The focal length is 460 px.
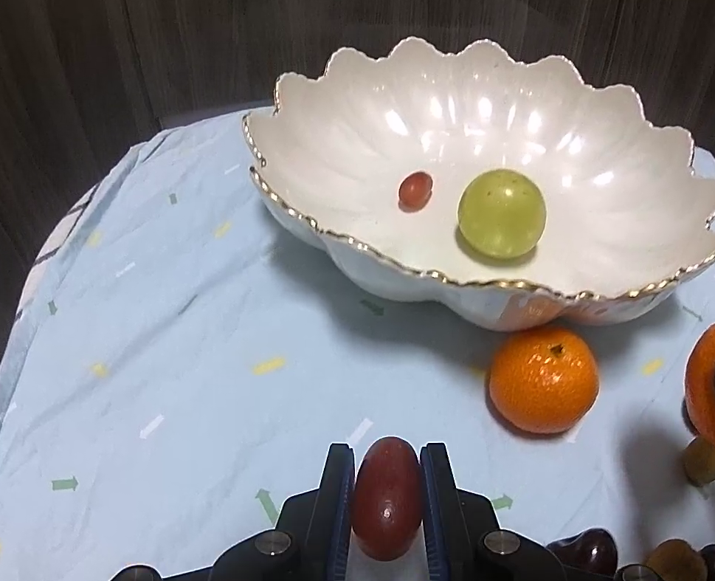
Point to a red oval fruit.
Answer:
(388, 509)

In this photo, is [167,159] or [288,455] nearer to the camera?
[288,455]

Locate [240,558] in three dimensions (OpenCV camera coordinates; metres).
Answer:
(-0.021, 0.045, 0.066)

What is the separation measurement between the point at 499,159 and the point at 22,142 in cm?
67.2

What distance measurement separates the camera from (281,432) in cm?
18.6

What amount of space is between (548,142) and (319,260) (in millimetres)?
209

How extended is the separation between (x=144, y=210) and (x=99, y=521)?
0.711ft

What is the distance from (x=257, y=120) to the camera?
246mm

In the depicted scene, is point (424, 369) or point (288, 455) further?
point (424, 369)

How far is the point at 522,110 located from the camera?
33.1cm

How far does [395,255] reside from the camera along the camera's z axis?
9.74 inches

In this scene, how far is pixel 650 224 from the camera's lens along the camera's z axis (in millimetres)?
246

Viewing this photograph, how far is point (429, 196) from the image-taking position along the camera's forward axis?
0.919 ft

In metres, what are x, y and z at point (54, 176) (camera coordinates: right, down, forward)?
(-0.480, -0.195, 0.589)

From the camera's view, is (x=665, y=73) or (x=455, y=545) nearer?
(x=455, y=545)

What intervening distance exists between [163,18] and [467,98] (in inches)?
15.01

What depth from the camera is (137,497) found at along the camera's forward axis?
0.16 metres

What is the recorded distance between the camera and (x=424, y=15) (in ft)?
1.50
